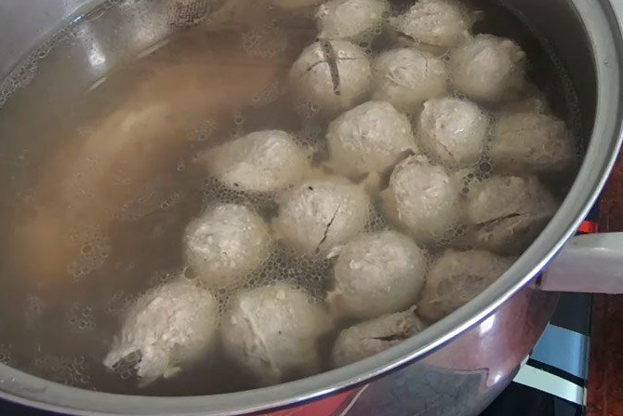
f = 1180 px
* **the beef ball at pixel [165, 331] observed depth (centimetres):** 41.8
